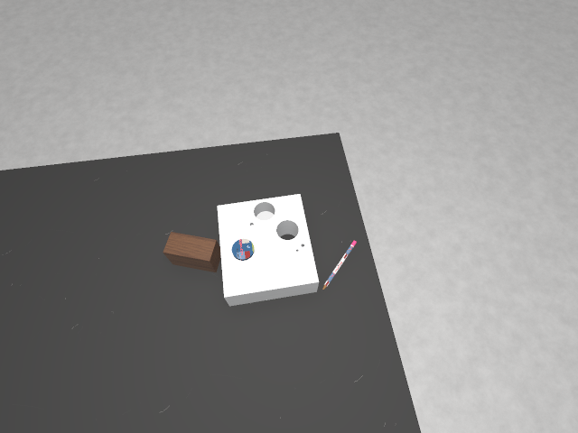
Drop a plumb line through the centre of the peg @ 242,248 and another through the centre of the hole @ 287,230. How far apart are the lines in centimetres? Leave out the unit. 10.3
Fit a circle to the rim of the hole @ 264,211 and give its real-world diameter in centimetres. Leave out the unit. 4.6
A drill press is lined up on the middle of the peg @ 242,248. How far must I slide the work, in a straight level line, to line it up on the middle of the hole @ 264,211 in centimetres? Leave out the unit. 10.1
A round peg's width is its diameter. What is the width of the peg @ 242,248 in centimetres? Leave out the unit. 4.6
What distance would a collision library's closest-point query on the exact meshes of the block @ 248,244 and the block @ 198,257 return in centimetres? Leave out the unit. 0.6
